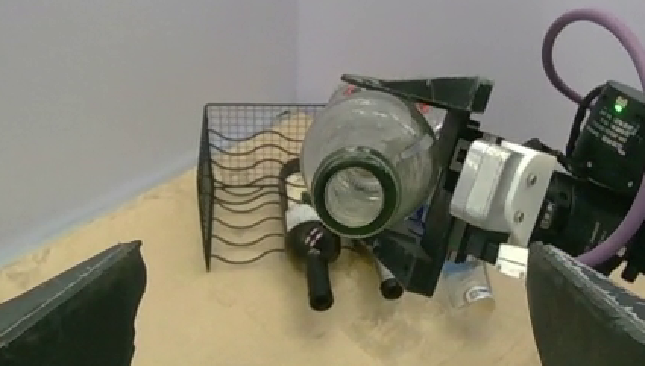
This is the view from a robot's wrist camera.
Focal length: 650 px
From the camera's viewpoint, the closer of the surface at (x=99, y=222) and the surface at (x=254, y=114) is the surface at (x=99, y=222).
